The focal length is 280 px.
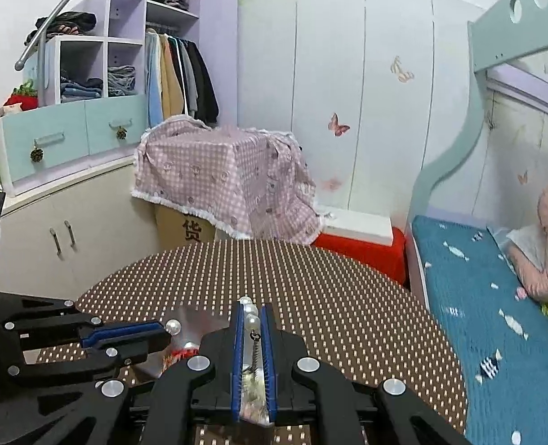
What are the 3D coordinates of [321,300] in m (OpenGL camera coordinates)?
(0.073, -0.115, -0.403)

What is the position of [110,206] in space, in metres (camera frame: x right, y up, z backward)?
(-0.664, 0.077, -0.996)

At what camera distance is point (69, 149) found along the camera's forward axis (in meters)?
0.840

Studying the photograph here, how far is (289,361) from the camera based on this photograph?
8.2 cm

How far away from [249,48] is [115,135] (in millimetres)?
958

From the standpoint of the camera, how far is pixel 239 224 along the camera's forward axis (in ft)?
3.261

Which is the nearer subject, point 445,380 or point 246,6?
point 445,380

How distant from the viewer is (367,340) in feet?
1.071

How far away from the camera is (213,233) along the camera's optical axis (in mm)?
1142

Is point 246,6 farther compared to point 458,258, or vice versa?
point 246,6

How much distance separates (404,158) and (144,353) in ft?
5.220

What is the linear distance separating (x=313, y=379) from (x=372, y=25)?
1694 millimetres

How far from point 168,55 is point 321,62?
82.5 cm

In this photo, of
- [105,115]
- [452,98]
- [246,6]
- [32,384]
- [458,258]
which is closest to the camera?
[32,384]

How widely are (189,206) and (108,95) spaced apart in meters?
0.641

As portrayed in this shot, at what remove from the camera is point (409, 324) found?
1.150ft

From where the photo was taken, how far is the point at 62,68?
0.798 meters

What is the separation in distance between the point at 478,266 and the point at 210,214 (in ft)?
4.003

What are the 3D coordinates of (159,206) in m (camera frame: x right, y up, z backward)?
(-0.528, 0.077, -1.212)

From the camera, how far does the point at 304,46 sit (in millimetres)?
1363

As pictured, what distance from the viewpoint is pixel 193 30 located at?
4.589 feet

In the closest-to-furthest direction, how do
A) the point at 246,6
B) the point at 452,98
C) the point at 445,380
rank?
the point at 445,380, the point at 452,98, the point at 246,6

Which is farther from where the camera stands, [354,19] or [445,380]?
[354,19]
